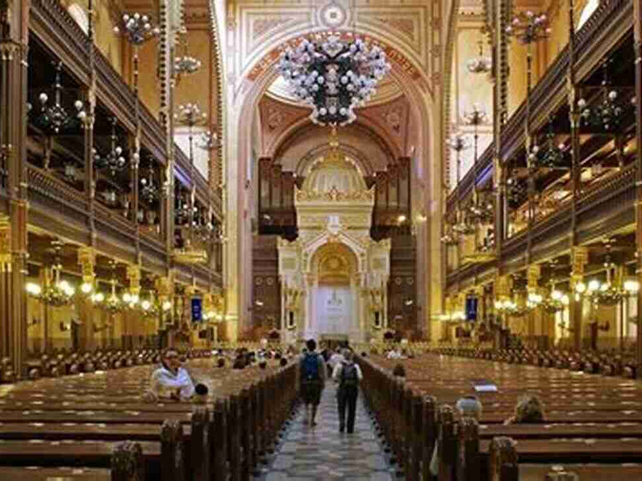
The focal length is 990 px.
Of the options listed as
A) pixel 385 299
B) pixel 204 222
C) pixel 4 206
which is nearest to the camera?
pixel 4 206

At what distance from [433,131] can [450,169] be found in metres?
2.13

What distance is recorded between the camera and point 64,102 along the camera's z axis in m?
25.3

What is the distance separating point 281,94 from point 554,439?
5364 cm

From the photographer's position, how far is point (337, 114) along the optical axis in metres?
30.7

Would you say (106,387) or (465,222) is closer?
(106,387)

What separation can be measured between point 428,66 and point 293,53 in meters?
17.7

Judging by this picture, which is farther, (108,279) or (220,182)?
(220,182)

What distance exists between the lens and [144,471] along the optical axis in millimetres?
5243

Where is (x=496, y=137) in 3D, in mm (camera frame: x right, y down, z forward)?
(6071, -3565, 34203)

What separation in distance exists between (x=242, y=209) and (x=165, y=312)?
59.4ft

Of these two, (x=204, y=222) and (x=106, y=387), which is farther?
(x=204, y=222)

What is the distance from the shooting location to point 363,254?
53.3m

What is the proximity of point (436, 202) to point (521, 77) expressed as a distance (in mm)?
8263

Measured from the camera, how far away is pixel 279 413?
1732 cm

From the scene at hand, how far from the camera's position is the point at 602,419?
749cm

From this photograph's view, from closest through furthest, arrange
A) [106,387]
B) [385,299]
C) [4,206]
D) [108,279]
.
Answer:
1. [106,387]
2. [4,206]
3. [108,279]
4. [385,299]

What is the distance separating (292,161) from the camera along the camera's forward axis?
209ft

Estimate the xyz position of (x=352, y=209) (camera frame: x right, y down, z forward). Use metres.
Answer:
(1.77, -1.74, 55.01)

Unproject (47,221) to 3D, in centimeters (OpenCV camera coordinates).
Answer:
(-528, -36, 1915)

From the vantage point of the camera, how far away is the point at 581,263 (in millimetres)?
22625

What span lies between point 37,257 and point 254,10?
24254 millimetres

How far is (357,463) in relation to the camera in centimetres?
1323
